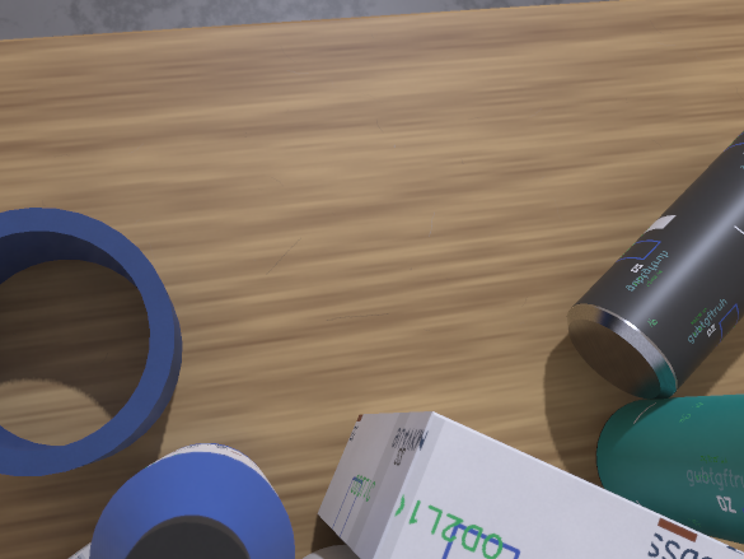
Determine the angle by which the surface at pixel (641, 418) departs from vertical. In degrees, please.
0
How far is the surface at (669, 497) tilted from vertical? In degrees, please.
0
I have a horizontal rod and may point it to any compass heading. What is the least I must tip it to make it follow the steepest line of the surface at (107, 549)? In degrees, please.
63
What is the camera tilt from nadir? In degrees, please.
15
